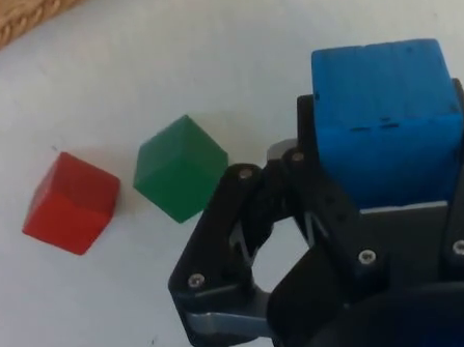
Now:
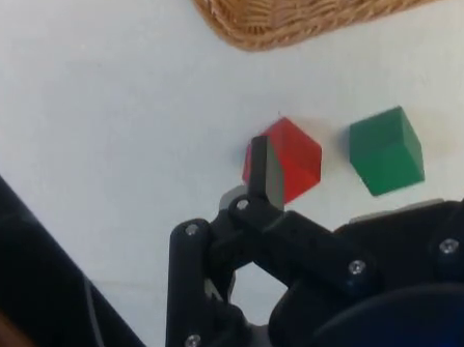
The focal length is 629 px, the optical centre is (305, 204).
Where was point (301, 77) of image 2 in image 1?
[61, 103]
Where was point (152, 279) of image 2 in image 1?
out of view
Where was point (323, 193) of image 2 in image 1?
[146, 231]
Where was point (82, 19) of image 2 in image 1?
out of view
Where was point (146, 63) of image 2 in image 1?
out of view
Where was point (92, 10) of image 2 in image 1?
out of view
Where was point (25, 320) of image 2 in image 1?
out of view
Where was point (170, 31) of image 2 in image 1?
out of view
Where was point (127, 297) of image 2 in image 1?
out of view
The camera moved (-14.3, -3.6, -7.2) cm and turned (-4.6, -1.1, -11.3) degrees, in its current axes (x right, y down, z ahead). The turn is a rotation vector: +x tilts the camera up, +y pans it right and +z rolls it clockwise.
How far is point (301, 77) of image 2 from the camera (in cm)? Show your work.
Match in image 1: (61, 103)
Lens distortion: small
Without the rotation = (61, 103) rotated by (4.6, 1.1, 11.3) degrees = (100, 6)
Parallax in x = 100 - 301 = -201 px
Pixels from centre = 100 - 305 = -205 px
Depth = (focal length * move right - pixels from centre * move ahead) / parallax = (629 * (-14.3) - (-205) * (-7.2)) / (-201) = (-8994.7 - 1476) / (-201) = -10470.7 / (-201) = 52.1 cm
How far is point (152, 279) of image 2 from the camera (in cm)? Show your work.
Match in image 1: out of view, so can't triangulate
Estimated depth: about 74.0 cm
